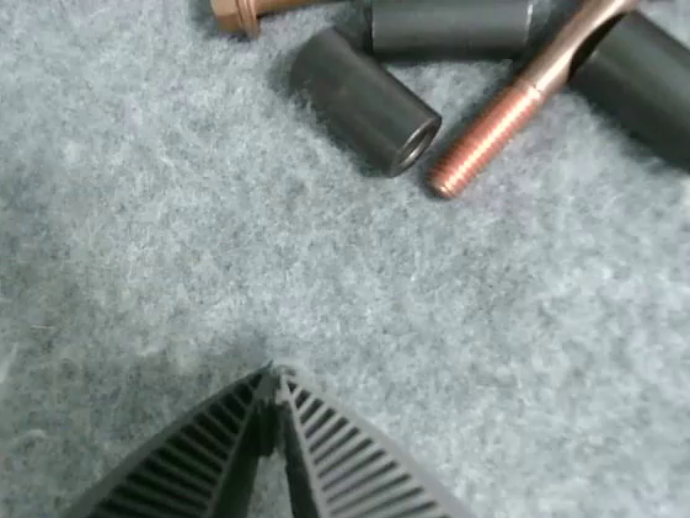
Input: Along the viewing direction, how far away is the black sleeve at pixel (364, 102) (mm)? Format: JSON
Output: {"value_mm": 124}
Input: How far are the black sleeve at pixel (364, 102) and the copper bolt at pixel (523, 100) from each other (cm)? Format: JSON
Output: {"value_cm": 3.4}
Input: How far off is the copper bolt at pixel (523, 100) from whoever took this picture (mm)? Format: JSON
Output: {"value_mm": 120}
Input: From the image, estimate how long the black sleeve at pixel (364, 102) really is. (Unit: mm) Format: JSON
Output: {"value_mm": 37}
